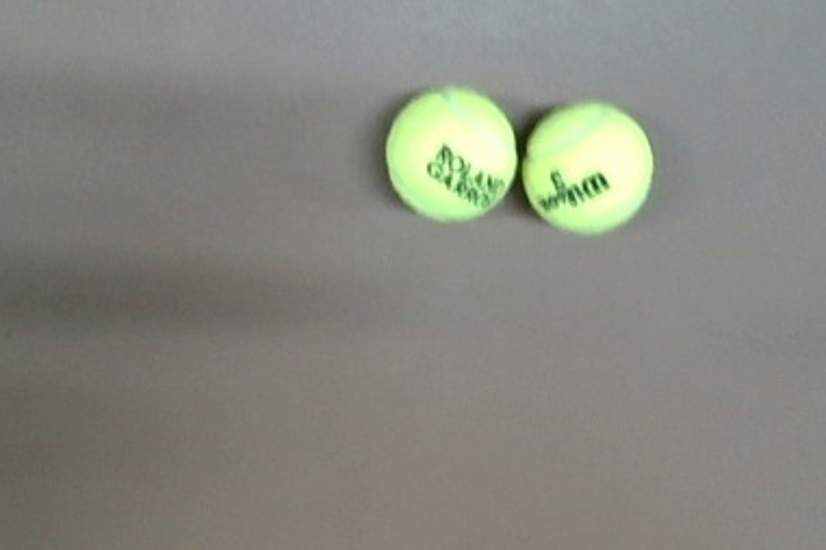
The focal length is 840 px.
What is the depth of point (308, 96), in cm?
45.0
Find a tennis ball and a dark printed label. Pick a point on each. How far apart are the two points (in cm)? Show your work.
Tennis ball: at (449, 146), depth ~ 40.7 cm
Dark printed label: at (480, 189), depth ~ 41.8 cm
Difference in the image plane ~ 2.5 cm
Depth difference = 41.8 - 40.7 = 1.1 cm
Total distance = sqrt(difference in the image plane**2 + depth difference**2) = sqrt(2.5**2 + 1.1**2) = 2.7 cm
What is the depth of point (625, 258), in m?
0.500
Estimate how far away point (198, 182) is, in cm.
45.9
